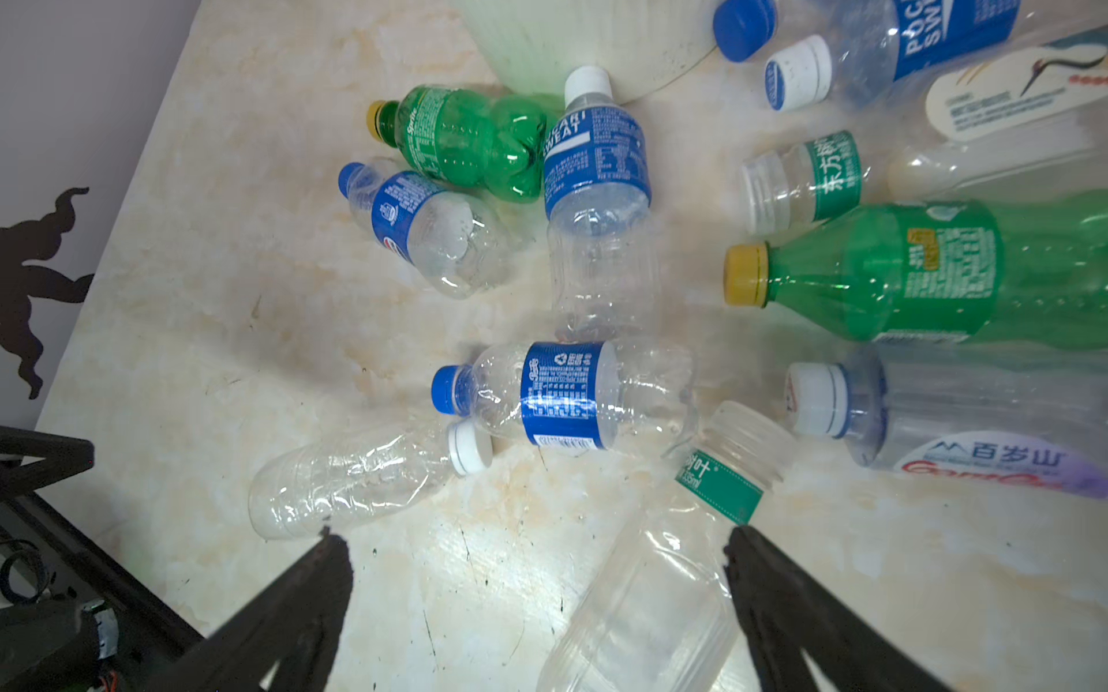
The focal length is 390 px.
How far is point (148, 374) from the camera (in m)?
0.398
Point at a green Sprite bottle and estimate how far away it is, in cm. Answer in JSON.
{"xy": [929, 270], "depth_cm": 15.7}
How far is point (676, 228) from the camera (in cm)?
25.2
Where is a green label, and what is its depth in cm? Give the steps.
Location: (717, 484)
Edge pixels: (708, 504), (732, 469)
Apparent span = √((732 − 708)² + (504 − 469)²) = 42 px
True span ≈ 1.9 cm
Distance = focal length × true span / apparent span = 390 × 1.9 / 42 = 17.6 cm
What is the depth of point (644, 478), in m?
0.232
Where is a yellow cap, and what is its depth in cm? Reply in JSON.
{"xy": [748, 258], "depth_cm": 19.6}
